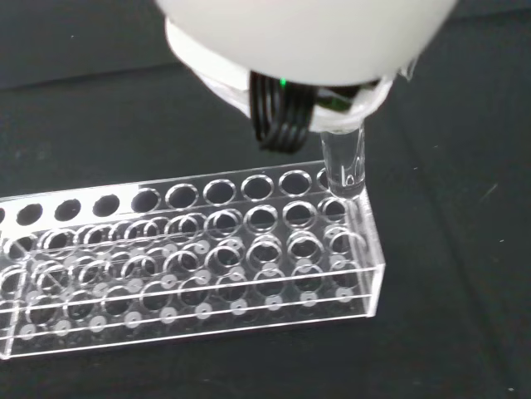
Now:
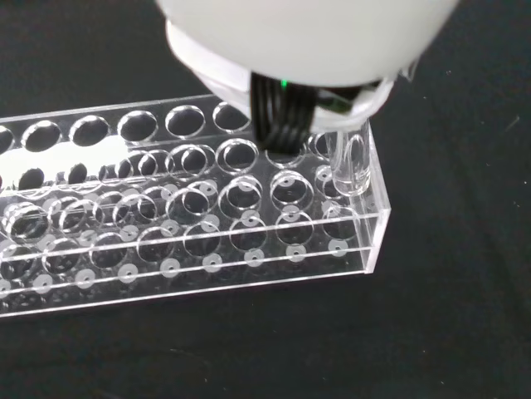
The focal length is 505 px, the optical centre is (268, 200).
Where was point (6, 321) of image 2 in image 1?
[64, 355]
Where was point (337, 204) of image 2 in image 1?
[342, 258]
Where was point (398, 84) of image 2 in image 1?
[392, 157]
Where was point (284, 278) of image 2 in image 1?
[298, 320]
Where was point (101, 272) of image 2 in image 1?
[146, 314]
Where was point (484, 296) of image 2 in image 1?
[467, 337]
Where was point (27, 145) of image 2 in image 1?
[93, 210]
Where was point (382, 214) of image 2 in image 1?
[379, 268]
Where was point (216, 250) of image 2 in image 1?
[243, 296]
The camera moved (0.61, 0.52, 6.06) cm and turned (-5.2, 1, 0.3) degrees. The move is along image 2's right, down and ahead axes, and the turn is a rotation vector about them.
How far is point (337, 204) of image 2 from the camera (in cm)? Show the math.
Same point in image 1: (342, 258)
Lens distortion: small
With the camera's turn undone = (342, 258) rotated by (5.2, -1, -0.3) degrees = (333, 211)
Shift in y = 211 - 204 = 7 px, too small to triangulate
Depth ≈ 27.9 cm
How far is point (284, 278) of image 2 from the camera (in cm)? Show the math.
Same point in image 1: (298, 320)
Lens distortion: small
With the camera's turn undone = (298, 320) rotated by (5.2, -1, -0.3) degrees = (289, 272)
Shift in y = 272 - 278 = -6 px, too small to triangulate
Depth ≈ 27.9 cm
